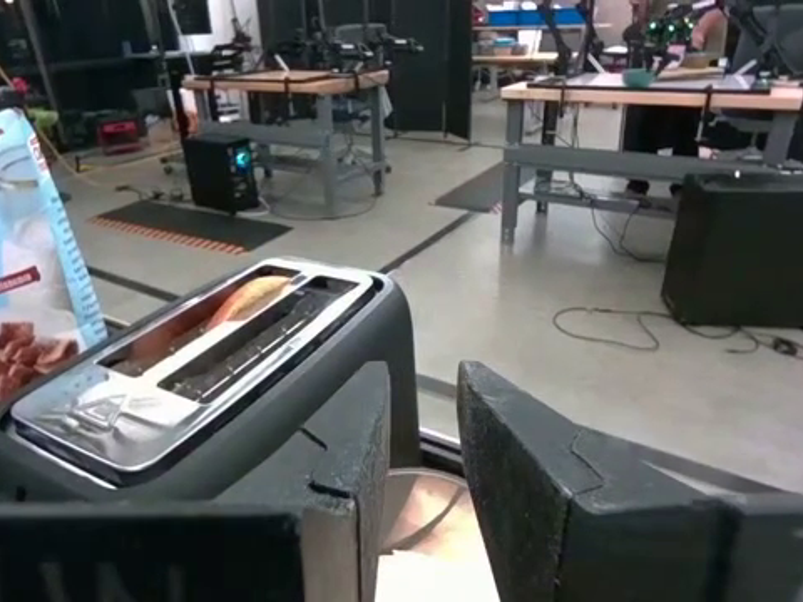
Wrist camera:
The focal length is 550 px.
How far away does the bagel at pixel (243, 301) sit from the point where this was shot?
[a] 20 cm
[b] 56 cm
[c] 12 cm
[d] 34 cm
d
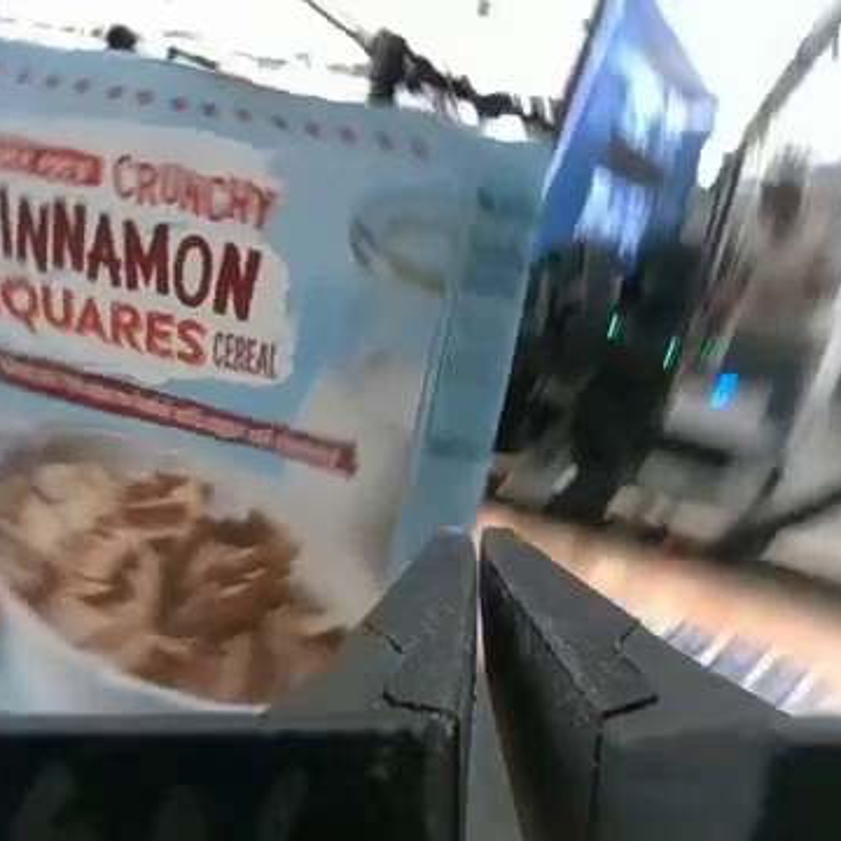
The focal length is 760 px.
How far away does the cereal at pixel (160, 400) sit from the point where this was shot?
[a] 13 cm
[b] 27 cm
b
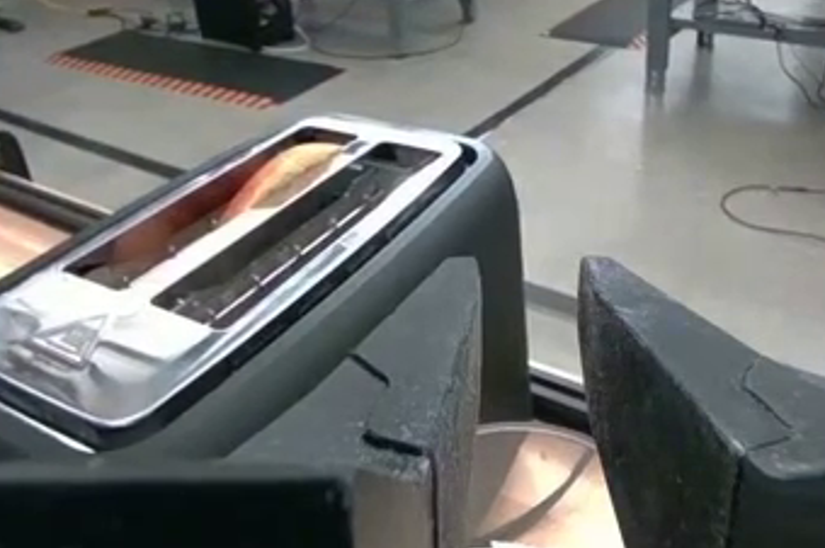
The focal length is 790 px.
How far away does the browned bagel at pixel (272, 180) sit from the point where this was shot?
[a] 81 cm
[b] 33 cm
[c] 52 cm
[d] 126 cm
b
